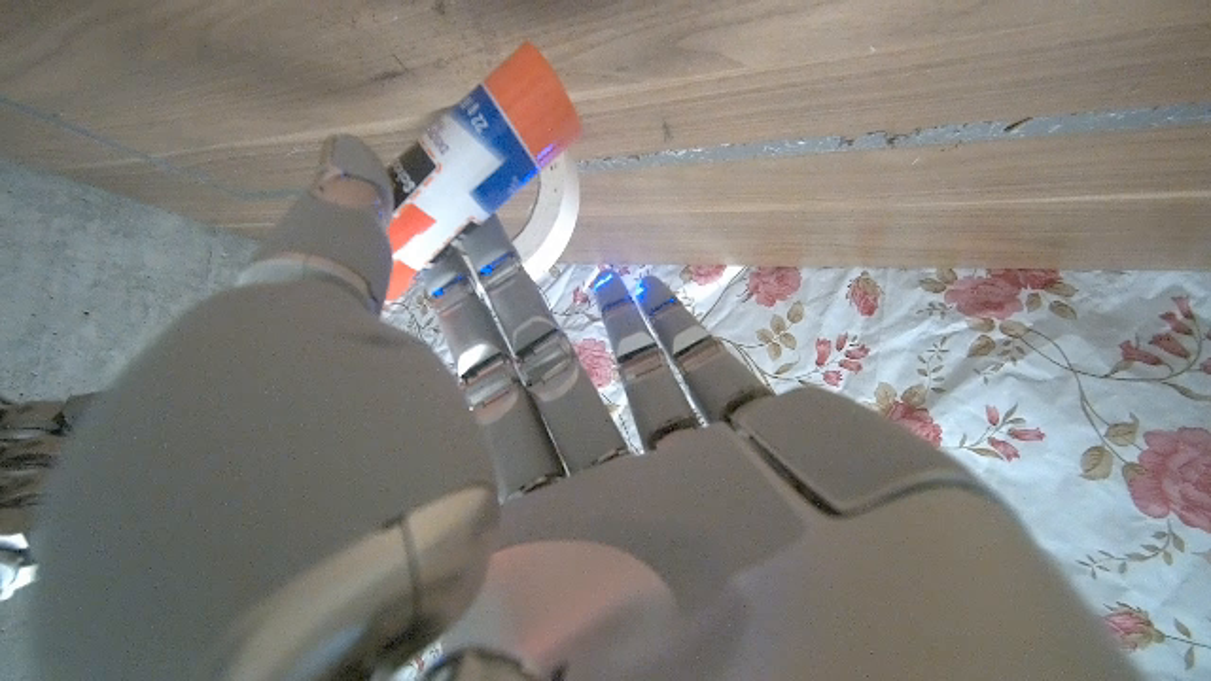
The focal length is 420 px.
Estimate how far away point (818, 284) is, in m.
0.499
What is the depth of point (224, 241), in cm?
69.4
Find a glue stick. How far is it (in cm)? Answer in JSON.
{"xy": [494, 140], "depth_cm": 11.4}
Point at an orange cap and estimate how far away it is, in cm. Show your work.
Location: (523, 84)
Endpoints: (510, 120), (562, 86)
Size in pixels = sqrt((562 - 510)**2 + (120 - 86)**2) = 62 px
Actual size ~ 1.6 cm
Depth = focal length * actual size / size in pixels = 420 * 1.6 / 62 = 10.8 cm
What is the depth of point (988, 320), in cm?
43.0
